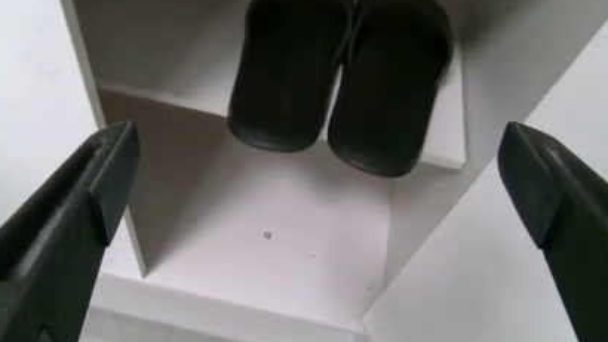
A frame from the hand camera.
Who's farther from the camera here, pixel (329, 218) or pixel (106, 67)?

pixel (329, 218)

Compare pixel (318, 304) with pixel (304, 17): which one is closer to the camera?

pixel (304, 17)

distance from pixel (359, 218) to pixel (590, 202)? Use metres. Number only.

0.382

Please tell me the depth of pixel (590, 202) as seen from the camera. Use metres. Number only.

0.093

